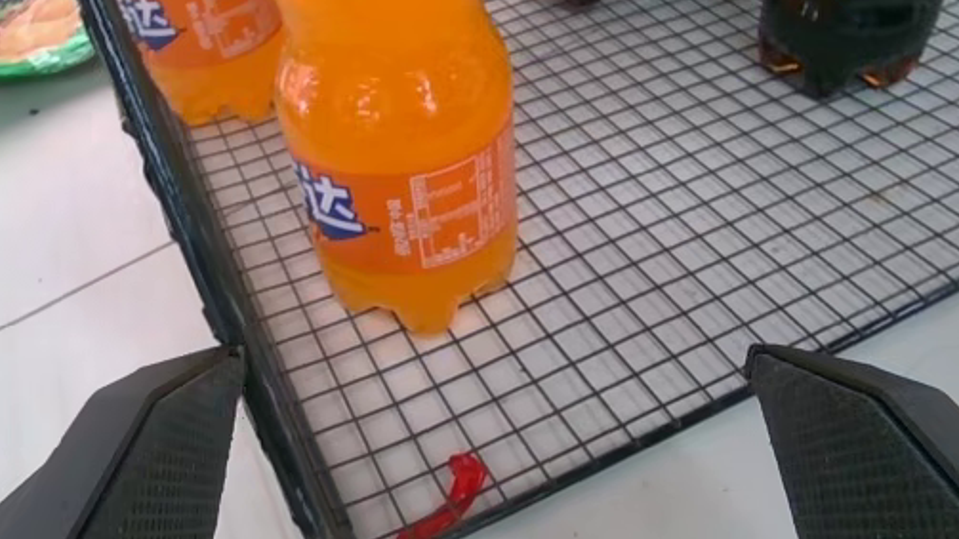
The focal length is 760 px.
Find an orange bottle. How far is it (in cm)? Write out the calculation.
Position in the image: (389, 105)
Edges: (276, 93), (511, 75)
Size in the image = √((511 - 276)² + (93 - 75)²) = 236 px
Actual size ≈ 5.9 cm
Distance = focal length × actual size / size in the image = 760 × 5.9 / 236 = 19.0 cm
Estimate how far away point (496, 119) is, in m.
0.19
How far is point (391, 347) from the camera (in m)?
0.23
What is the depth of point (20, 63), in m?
0.34
